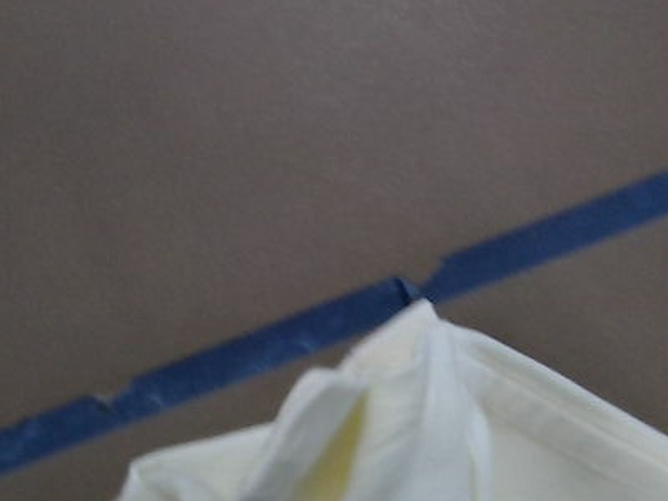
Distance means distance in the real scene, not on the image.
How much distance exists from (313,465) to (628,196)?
0.098m

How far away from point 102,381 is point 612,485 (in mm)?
118

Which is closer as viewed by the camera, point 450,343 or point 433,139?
point 450,343

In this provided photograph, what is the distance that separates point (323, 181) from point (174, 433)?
7.1 centimetres

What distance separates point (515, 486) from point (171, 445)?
0.079 metres

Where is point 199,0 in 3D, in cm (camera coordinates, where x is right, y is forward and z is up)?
(-3.6, 20.4, 6.6)

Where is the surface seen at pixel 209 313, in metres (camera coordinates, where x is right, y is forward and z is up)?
(-0.030, 0.186, -0.015)

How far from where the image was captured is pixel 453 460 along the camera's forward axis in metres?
0.162

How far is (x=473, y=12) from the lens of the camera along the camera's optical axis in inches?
7.88

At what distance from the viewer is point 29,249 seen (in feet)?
0.628

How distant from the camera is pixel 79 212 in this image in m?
0.193

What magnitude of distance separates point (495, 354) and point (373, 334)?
0.092ft

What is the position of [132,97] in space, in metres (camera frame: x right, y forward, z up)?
(-0.052, 0.199, 0.040)

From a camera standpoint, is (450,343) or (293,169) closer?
(450,343)

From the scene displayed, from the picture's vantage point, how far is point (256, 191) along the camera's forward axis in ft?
0.631

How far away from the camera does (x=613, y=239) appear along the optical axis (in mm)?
187

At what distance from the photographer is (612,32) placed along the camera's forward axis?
19.8 centimetres

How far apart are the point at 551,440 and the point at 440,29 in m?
0.104

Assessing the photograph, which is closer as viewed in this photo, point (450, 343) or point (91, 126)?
point (450, 343)

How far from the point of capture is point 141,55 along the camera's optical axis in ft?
0.660

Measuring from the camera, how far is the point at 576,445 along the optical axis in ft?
0.559
